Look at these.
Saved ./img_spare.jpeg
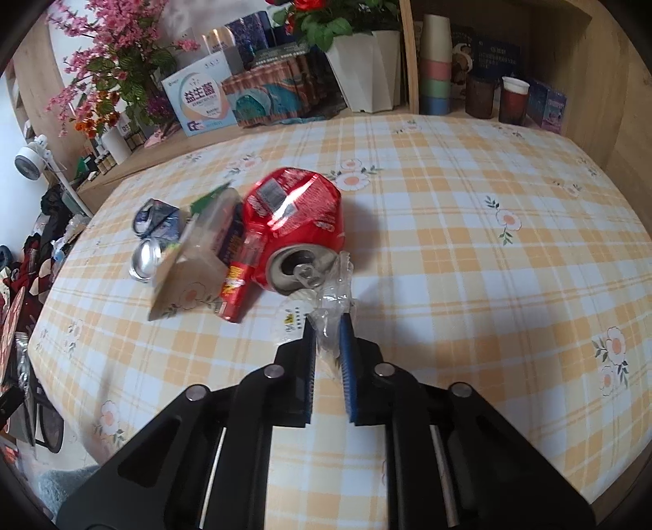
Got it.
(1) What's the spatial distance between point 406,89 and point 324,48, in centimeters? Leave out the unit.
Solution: 24.1
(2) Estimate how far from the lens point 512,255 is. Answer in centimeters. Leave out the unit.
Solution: 17.8
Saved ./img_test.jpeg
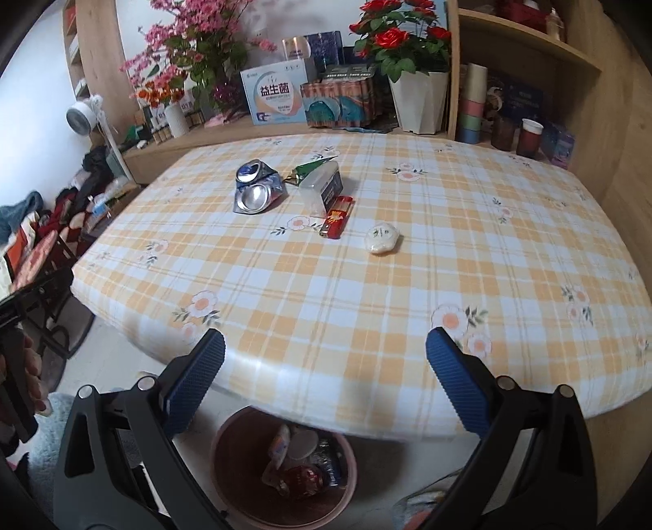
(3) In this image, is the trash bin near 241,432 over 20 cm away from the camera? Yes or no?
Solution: Yes
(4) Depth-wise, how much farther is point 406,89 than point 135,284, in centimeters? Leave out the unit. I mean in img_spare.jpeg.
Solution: 21.7
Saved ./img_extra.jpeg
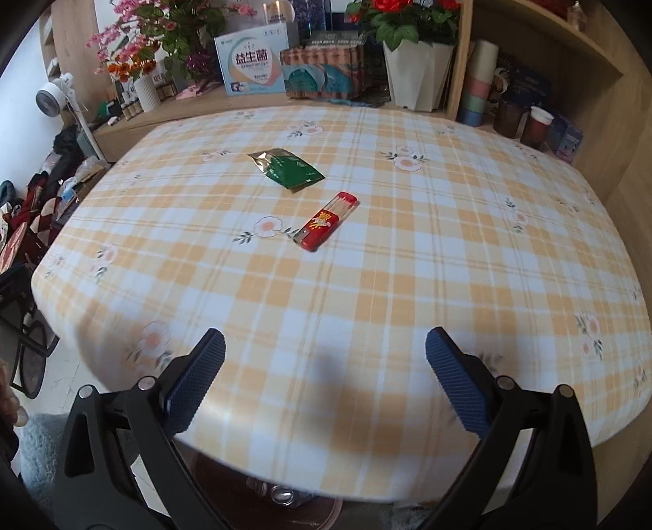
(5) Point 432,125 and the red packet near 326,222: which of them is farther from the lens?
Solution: point 432,125
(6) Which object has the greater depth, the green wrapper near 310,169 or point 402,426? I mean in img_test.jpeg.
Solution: green wrapper near 310,169
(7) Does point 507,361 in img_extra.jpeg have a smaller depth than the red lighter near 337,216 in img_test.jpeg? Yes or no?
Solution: Yes
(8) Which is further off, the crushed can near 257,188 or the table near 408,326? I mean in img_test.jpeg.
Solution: crushed can
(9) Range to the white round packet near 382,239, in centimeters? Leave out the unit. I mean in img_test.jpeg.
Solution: 28.1
